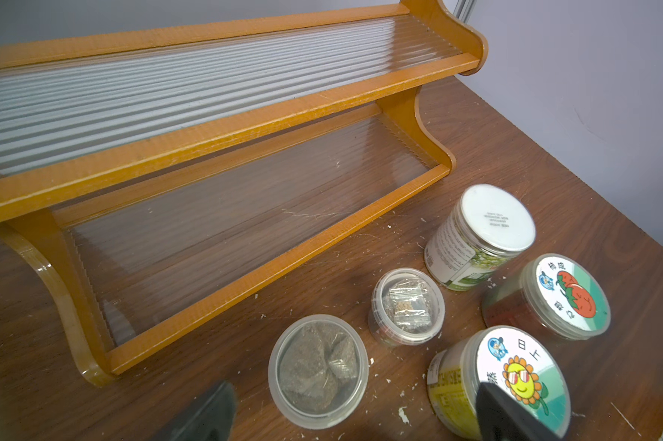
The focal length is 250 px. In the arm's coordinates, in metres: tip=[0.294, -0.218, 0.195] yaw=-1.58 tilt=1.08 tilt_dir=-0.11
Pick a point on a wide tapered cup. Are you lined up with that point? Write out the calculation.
Wide tapered cup: pixel (319, 369)
Spot straight below the gripper: (323, 407)
Error right in the picture ≈ -0.004 m
Error up in the picture ≈ 0.024 m
Picture right, in the arm's axes = (cos(yaw), sin(yaw)) = (cos(-1.58), sin(-1.58)) = (-0.009, -1.000)
Picture up, in the arm's axes = (-sin(yaw), cos(yaw)) = (1.000, -0.009)
Move = error right × picture right + error up × picture up = -0.004 × (-0.009, -1.000) + 0.024 × (1.000, -0.009) = (0.024, 0.004) m
Target = tip + move = (0.294, -0.218) + (0.024, 0.004) = (0.318, -0.214) m
Length of the move = √(0.024² + 0.004²) = 0.024 m
Lined up (within 0.02 m)? 0.024 ≥ 0.02, so no
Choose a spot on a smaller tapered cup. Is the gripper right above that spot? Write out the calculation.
Smaller tapered cup: pixel (405, 307)
Spot straight below the gripper: (323, 407)
Error right in the picture ≈ 0.073 m
Error up in the picture ≈ 0.077 m
Picture right, in the arm's axes = (cos(yaw), sin(yaw)) = (cos(-1.58), sin(-1.58)) = (-0.009, -1.000)
Picture up, in the arm's axes = (-sin(yaw), cos(yaw)) = (1.000, -0.009)
Move = error right × picture right + error up × picture up = 0.073 × (-0.009, -1.000) + 0.077 × (1.000, -0.009) = (0.076, -0.074) m
Target = tip + move = (0.294, -0.218) + (0.076, -0.074) = (0.370, -0.292) m
Length of the move = √(0.076² + (-0.074)²) = 0.106 m
Lined up (within 0.02 m)? 0.106 ≥ 0.02, so no
